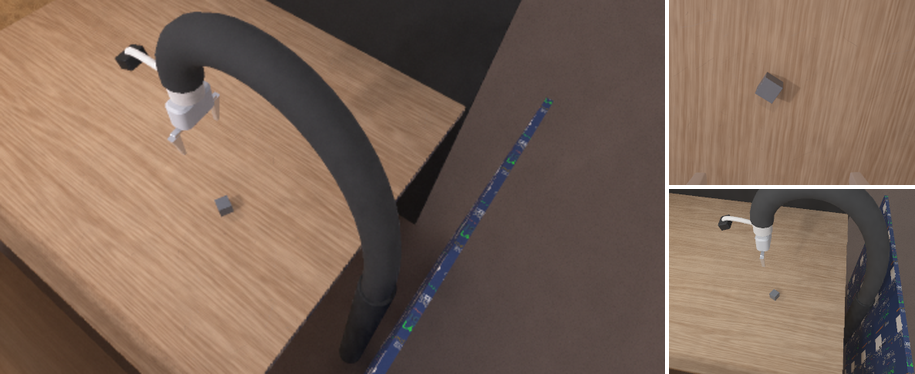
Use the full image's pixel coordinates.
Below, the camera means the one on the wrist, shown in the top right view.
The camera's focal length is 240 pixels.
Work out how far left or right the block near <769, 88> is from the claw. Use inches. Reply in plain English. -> The off-center distance of the block near <769, 88> from the gripper centerline is 0.7 inches left.
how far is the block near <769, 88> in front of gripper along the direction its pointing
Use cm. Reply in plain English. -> In the gripper's forward direction, the gap from the tips to the block near <769, 88> measures 23.0 centimeters.
